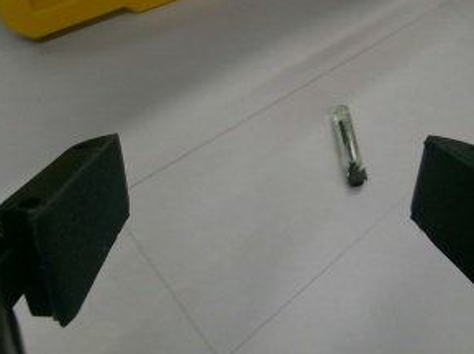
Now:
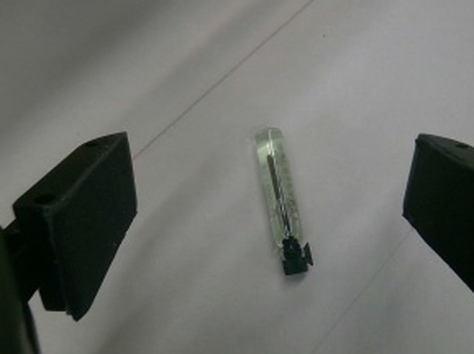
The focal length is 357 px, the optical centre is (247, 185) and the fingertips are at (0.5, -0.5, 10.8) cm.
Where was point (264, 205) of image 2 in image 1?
[336, 148]
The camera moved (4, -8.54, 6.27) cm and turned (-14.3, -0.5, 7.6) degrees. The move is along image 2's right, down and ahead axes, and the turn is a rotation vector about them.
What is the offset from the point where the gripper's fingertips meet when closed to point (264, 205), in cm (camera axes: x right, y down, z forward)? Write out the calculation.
Match in image 1: (336, 148)
Lens distortion: small
Corrected for the turn = (336, 148) rotated by (14.3, 0.5, -7.6) degrees = (333, 41)
Parallax in y = 41 - 205 = -164 px
Pixels from centre = 41 - 185 = -144 px
Depth = (focal length * move down - pixels from centre * move ahead) / parallax = (357 * (-8.54) - (-144) * 6.27) / (-164) = (-3048.78 - (-902.88)) / (-164) = -2145.9 / (-164) = 13.1 cm
Right of the camera = (x - centre x) * depth / focal length = (264 - 247) * 13.1 / 357 = 0.6 cm
Down from the camera = (y - centre y) * depth / focal length = (205 - 185) * 13.1 / 357 = 0.7 cm
From the fingertips = (right, down, depth) - fingertips = (0.6, 0.7, 13.1) - (0.5, -0.5, 10.8) = (0.1, 1.2, 2.3) cm
Between the fingers? no
